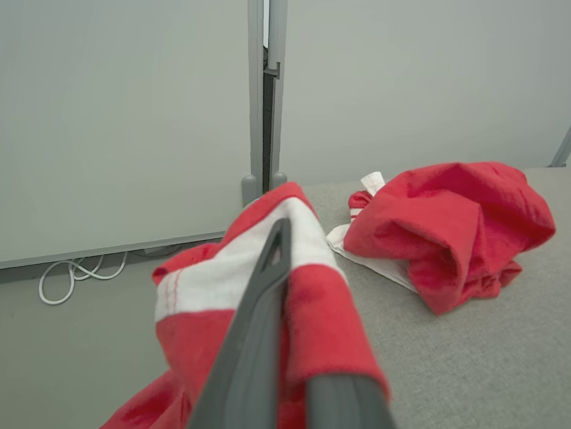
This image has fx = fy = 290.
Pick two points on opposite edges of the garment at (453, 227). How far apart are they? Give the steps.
Real size ≈ 17.5 cm
Edge pixels: (369, 174), (521, 269)
Size in the image = √((521 − 369)² + (269 − 174)²) = 179 px
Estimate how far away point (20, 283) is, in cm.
69.7
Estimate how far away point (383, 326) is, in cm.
23.5
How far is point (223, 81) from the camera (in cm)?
60.5
